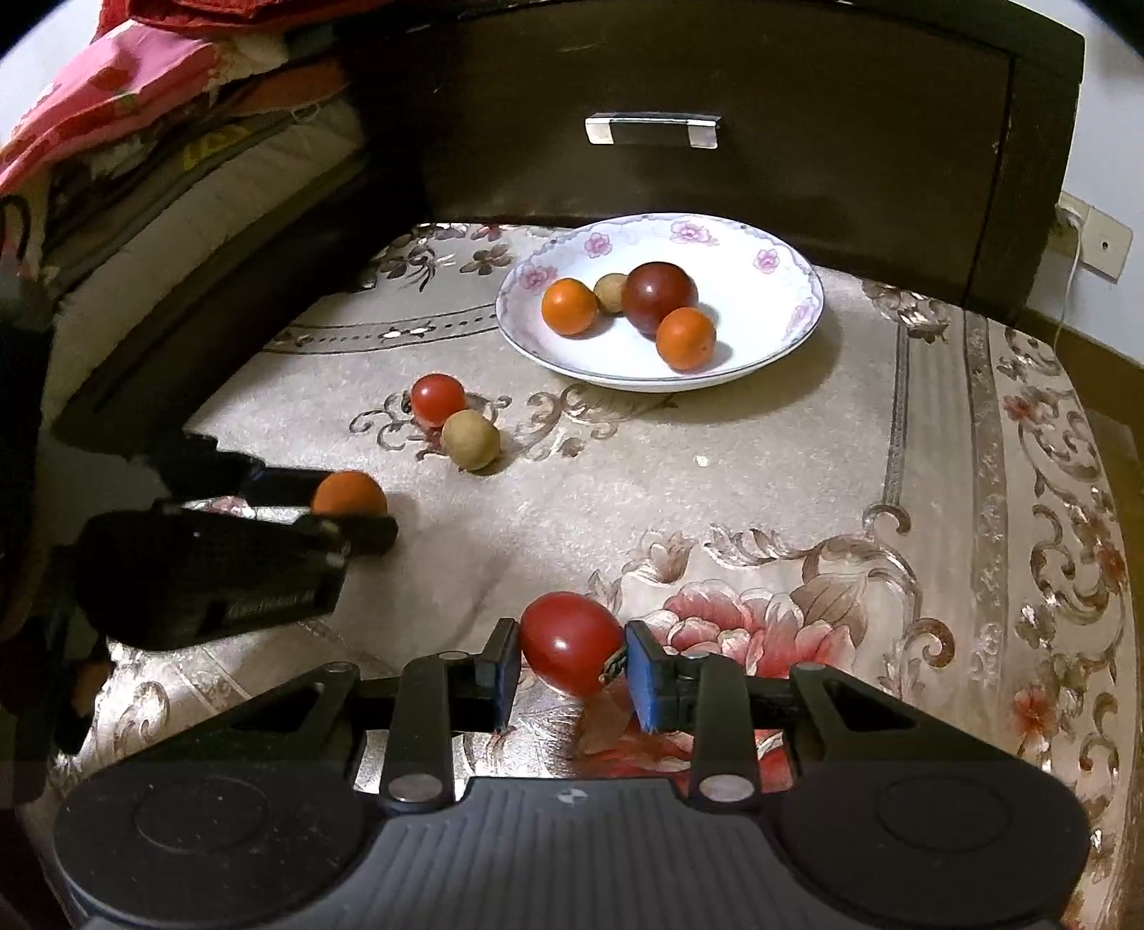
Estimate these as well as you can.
1. If this photo were turned upside down, which would then appear lower in it: the red tomato @ column 570, row 634 or the small round olive-brown fruit @ column 470, row 441?
the small round olive-brown fruit
2. Trimming one side off the image so that the patterned beige cloth @ column 895, row 501 stays in, which side goes, the right or left?
left
